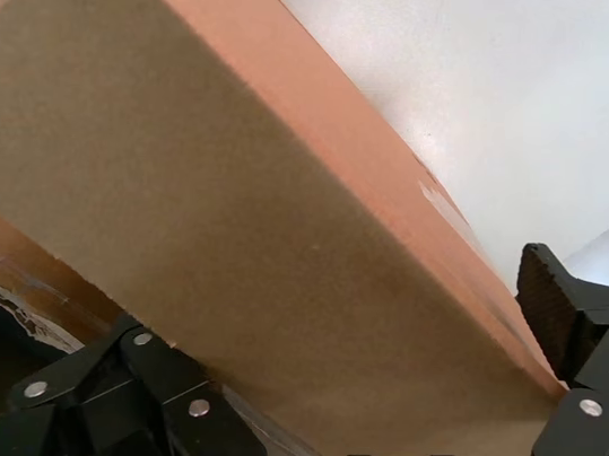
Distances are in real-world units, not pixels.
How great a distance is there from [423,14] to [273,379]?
0.916 ft

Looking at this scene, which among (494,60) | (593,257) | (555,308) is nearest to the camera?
(555,308)

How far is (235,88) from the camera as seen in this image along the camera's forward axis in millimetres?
83

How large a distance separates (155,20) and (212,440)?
6.9 centimetres

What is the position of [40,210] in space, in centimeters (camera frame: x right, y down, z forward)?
(-5.1, -0.3, 9.7)

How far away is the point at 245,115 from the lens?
0.085 metres

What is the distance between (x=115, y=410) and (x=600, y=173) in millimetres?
383

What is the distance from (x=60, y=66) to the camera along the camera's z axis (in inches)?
3.29

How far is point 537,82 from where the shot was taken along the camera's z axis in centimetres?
33.8

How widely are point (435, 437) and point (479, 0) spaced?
292mm

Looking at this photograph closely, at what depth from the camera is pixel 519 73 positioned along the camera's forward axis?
335 mm

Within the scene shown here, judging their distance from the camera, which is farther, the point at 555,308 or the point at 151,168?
the point at 555,308

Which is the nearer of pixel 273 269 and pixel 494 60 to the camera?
pixel 273 269

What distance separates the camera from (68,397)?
9.8cm

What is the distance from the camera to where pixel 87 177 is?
9.3 centimetres

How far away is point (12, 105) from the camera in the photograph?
8.8cm

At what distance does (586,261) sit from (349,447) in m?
0.804

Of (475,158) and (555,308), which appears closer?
(555,308)

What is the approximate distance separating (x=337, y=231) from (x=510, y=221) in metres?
0.325

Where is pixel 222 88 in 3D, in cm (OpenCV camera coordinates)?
(-1.4, -2.3, 8.3)

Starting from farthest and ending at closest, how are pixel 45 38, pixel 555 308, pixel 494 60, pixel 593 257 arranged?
pixel 593 257
pixel 494 60
pixel 555 308
pixel 45 38

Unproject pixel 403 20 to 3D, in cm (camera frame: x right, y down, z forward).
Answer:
(6.5, -13.4, 31.6)

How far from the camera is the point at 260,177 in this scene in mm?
90
